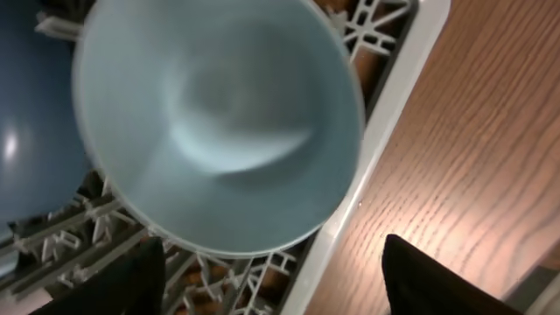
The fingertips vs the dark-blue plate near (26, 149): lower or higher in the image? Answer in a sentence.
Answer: In the image, the fingertips appear lower than the dark-blue plate near (26, 149).
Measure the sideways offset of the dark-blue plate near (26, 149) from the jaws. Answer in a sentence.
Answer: It comes to 6.3 inches left.
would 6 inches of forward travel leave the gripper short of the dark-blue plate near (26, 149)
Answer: no
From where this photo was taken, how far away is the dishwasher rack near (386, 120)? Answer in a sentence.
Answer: It's about 7.9 inches away.
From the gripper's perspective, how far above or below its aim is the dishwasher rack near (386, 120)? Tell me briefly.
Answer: Around 0.4 inches up, I think.
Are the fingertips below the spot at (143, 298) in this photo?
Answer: No.
